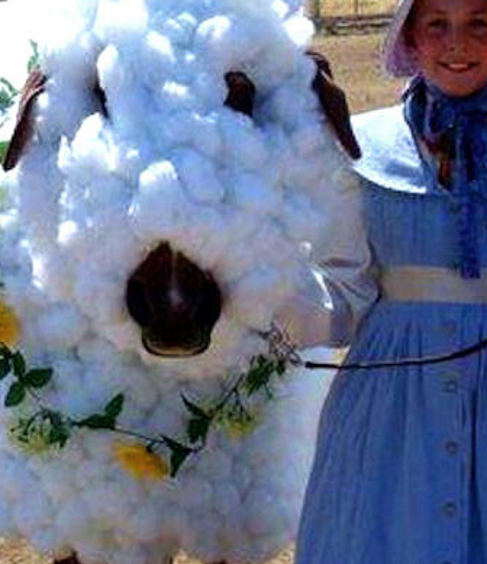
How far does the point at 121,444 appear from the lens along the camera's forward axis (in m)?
3.67

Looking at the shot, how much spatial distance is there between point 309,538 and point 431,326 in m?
0.45

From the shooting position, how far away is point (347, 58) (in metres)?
18.1

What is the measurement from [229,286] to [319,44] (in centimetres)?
1692

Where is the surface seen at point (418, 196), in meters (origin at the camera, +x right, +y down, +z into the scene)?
(0.31, -0.15, 3.25)

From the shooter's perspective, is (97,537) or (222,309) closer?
(222,309)

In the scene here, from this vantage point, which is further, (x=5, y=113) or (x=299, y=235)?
(x=5, y=113)

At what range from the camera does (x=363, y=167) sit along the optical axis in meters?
3.33

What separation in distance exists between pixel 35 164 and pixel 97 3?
313 millimetres

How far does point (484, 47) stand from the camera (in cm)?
320

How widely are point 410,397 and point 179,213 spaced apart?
0.54 metres

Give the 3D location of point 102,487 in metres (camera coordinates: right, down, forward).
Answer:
(-0.28, 0.41, 3.70)

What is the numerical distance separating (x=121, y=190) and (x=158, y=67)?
234 mm

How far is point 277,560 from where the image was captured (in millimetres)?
5379

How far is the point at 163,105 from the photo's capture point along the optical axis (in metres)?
3.16

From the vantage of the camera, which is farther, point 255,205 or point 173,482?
point 173,482

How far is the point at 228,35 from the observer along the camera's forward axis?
324cm

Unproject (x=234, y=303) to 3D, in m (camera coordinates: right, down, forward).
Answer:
(-0.02, 0.04, 3.19)

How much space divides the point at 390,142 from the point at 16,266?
0.86 m

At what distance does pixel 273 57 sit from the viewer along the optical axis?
10.9 ft

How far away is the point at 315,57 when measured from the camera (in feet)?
11.2
